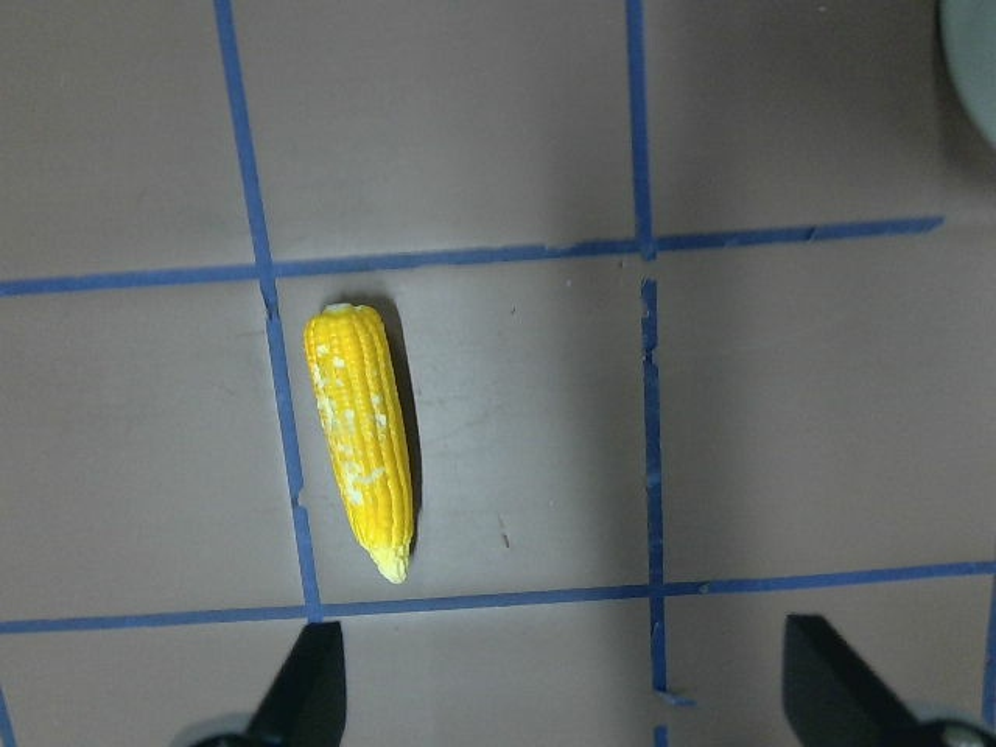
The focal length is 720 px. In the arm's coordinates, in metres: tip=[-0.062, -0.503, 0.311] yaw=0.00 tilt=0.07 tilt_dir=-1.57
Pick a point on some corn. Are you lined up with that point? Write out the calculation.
Corn: at (347, 354)
Going straight down, the gripper lands at: (524, 379)
Gap right in the picture: about -0.102 m
Gap up in the picture: about 0.026 m
Picture right, in the arm's axes = (cos(yaw), sin(yaw)) = (cos(0.00), sin(0.00)) = (1.000, 0.000)
Picture up, in the arm's axes = (-sin(yaw), cos(yaw)) = (0.000, 1.000)
Move = gap right * picture right + gap up * picture up = -0.102 * (1.000, 0.000) + 0.026 * (0.000, 1.000) = (-0.102, 0.026) m
Goal = tip + move = (-0.062, -0.503) + (-0.102, 0.026) = (-0.164, -0.477) m
Length of the move = sqrt((-0.102)^2 + 0.026^2) = 0.105 m
Lined up (within 0.02 m)? 0.105 >= 0.02, so no
